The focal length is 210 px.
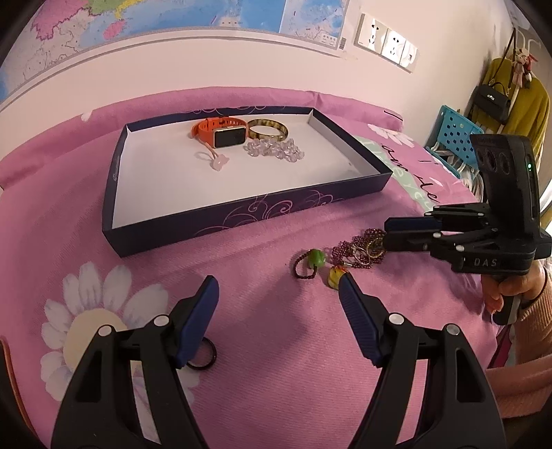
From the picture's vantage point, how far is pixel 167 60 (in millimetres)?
225

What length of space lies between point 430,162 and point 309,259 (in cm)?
42.8

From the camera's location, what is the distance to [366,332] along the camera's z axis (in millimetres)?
74

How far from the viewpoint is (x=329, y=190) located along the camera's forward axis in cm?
18.9

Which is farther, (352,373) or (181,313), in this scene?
(352,373)

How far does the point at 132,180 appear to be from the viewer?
0.580 feet

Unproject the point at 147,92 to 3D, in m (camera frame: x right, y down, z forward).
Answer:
(-0.211, -0.211, 0.248)

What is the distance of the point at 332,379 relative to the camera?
0.340ft

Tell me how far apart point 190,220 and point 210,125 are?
0.589 ft

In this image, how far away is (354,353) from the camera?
0.383 feet

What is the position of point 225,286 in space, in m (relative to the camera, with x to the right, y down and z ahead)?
(-0.035, 0.043, 0.135)

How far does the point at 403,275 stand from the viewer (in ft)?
0.55

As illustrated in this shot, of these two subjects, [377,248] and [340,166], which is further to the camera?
[340,166]

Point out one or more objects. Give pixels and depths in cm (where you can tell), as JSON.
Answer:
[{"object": "dark blue tray", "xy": [221, 221], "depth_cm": 15.5}, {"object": "gold bangle", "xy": [268, 129]}, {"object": "yellow charm", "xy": [335, 276]}, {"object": "green bead ring", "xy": [312, 261]}, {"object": "orange watch", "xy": [221, 133], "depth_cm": 22.5}, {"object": "clear bead bracelet", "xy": [274, 150]}]

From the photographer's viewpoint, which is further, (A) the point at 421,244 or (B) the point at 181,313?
(A) the point at 421,244

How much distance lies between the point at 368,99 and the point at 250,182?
1.490 ft

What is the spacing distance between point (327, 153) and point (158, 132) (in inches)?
9.22

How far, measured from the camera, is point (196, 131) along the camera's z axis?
0.24 metres
